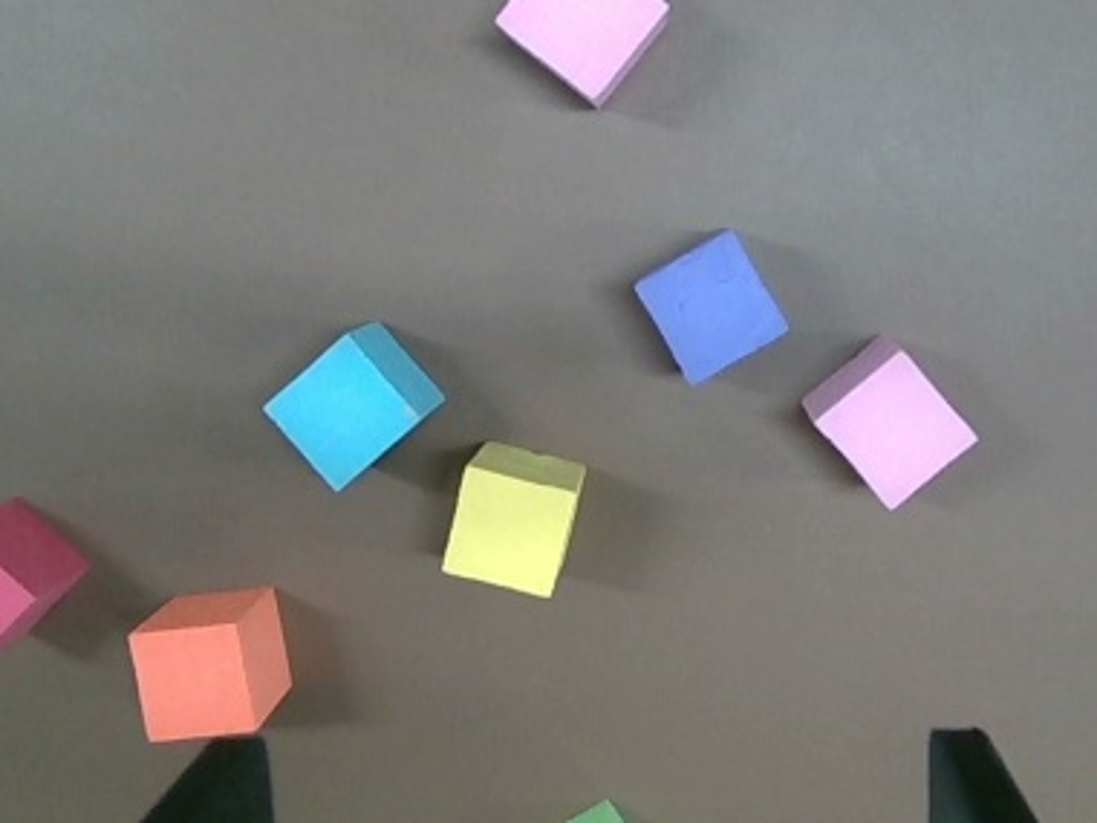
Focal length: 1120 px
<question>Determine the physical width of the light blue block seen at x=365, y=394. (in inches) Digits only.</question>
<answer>2.9</answer>
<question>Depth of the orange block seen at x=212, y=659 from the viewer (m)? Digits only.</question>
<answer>0.590</answer>
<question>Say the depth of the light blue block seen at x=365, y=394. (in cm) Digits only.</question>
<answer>56.9</answer>
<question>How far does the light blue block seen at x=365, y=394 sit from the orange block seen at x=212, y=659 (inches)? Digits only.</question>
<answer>6.6</answer>
